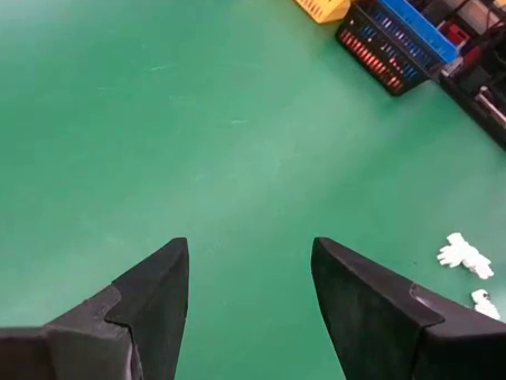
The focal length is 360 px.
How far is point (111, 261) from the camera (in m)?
0.200
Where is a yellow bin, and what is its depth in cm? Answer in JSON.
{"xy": [331, 5], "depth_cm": 51.5}
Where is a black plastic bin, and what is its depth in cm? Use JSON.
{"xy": [396, 56], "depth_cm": 50.2}
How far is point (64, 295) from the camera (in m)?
0.178
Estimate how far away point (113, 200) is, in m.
0.222
